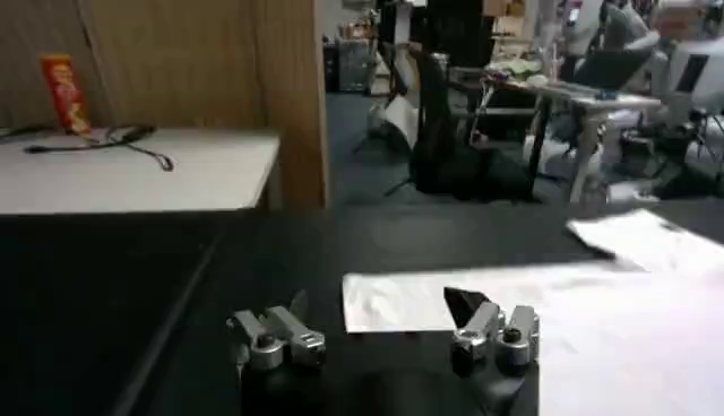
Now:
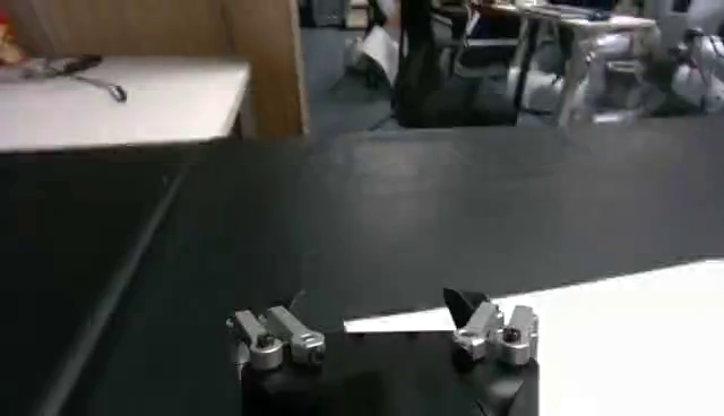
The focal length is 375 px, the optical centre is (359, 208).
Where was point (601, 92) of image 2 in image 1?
[617, 160]
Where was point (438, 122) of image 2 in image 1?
[453, 189]
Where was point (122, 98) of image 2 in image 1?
[169, 168]
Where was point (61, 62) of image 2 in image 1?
[120, 132]
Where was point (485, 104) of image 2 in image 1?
[499, 174]
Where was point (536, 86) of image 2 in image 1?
[552, 153]
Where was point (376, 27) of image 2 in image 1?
[397, 96]
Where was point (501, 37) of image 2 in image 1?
[518, 107]
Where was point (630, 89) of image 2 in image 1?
[647, 158]
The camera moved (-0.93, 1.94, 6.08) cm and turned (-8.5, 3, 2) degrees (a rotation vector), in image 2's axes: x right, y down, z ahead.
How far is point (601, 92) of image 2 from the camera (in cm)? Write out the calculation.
Same point in image 1: (617, 160)
Lens distortion: small
Without the rotation = (617, 160) rotated by (8.5, -3, -2) degrees = (594, 96)
Parallax in x = 594 - 601 = -7 px, too small to triangulate
Depth ≈ 306.4 cm
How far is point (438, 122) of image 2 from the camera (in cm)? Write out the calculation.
Same point in image 1: (453, 189)
Lens distortion: small
Without the rotation = (453, 189) rotated by (8.5, -3, -2) degrees = (432, 130)
Parallax in y = 130 - 122 = 8 px, too small to triangulate
Depth ≈ 163.6 cm
